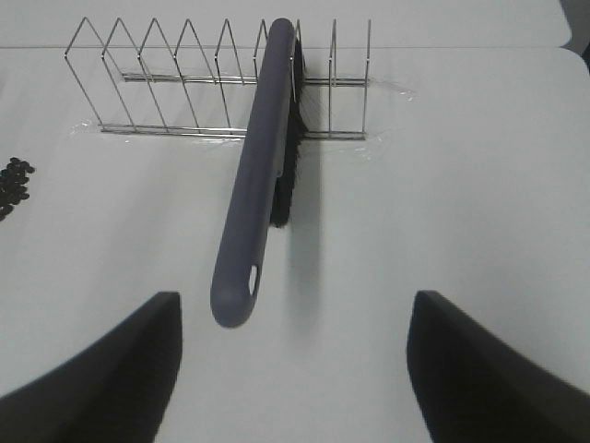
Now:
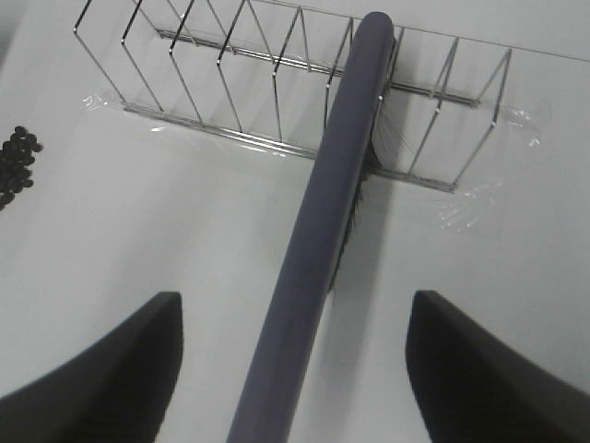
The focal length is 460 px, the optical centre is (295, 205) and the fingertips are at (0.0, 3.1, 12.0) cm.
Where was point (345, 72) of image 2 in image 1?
[265, 51]
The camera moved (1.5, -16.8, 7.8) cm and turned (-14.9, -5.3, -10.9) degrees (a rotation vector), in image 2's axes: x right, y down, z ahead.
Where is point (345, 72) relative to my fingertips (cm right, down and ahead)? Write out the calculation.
Same point in image 1: (265, 51)
Lens distortion: small
Without the rotation = (265, 51) rotated by (14.9, 5.3, 10.9) degrees = (353, -97)
Shift in y = -97 - 72 = -169 px
Pixels from centre = -97 - 205 = -302 px
Depth = (focal length · move down - pixels from centre · move ahead) / shift = (460 · (-16.8) - (-302) · 7.8) / (-169) = (-7728 - (-2355.6)) / (-169) = -5372.4 / (-169) = 31.8 cm
Right of the camera = (x - centre x) · depth / focal length = (345 - 295) · 31.8 / 460 = 3.5 cm
Down from the camera = (y - centre y) · depth / focal length = (72 - 205) · 31.8 / 460 = -9.2 cm
From the fingertips = (right, down, depth) - fingertips = (3.5, -9.2, 31.8) - (0.0, 3.1, 12.0) = (3.5, -12.3, 19.8) cm
Would closing now pinch that exact spot? no
